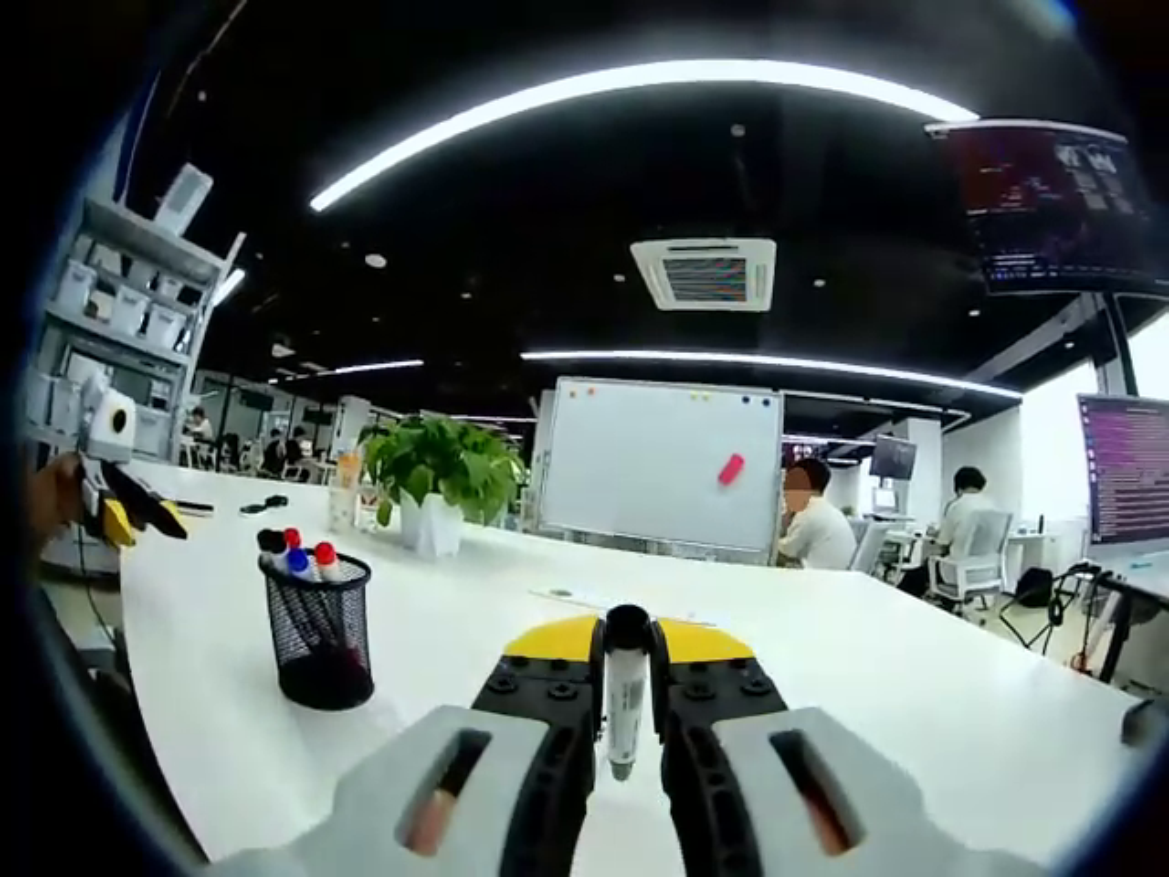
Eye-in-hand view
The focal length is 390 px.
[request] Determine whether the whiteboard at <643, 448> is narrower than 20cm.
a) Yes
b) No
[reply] b
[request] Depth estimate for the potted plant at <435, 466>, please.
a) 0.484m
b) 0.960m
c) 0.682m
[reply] c
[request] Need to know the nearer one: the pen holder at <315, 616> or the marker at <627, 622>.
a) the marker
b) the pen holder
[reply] a
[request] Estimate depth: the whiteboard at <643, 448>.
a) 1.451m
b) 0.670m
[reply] a
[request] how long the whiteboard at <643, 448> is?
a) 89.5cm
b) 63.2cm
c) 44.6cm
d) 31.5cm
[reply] a
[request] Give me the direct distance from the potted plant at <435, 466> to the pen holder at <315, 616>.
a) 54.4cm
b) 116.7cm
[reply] a
